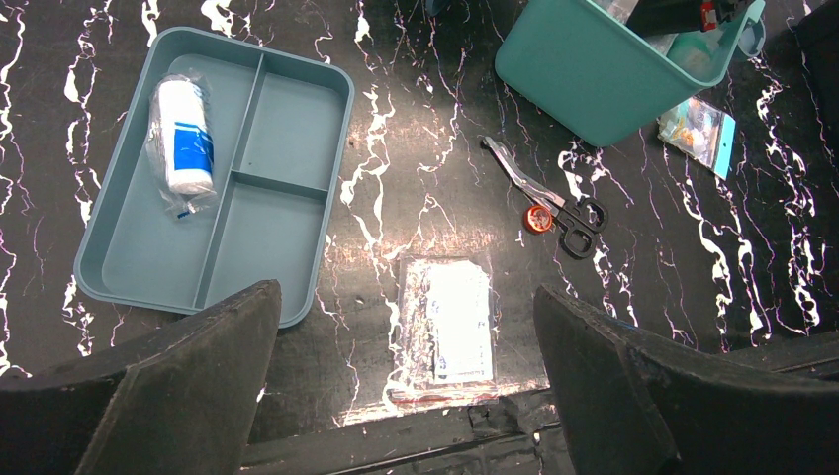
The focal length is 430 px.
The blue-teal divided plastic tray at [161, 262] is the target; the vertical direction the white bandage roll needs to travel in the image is down.
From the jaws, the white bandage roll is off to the left as seen in the photo.
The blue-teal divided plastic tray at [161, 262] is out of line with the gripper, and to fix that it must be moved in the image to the right.
